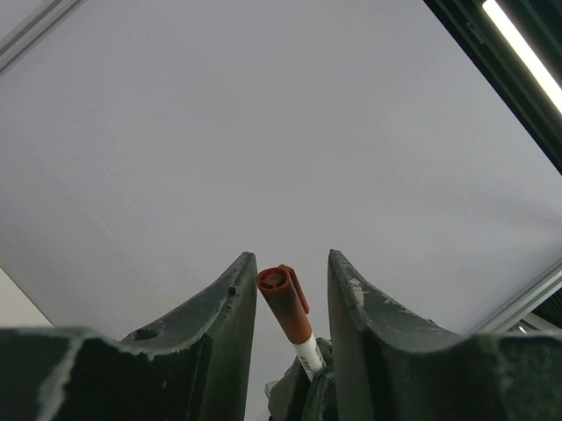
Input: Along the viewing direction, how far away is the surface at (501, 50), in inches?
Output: 87.3
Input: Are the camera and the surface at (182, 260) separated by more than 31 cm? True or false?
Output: true
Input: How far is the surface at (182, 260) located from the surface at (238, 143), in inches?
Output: 10.2
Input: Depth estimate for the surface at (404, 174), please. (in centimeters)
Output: 73.1
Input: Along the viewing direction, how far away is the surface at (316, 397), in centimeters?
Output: 18.0
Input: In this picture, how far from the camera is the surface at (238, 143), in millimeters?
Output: 740
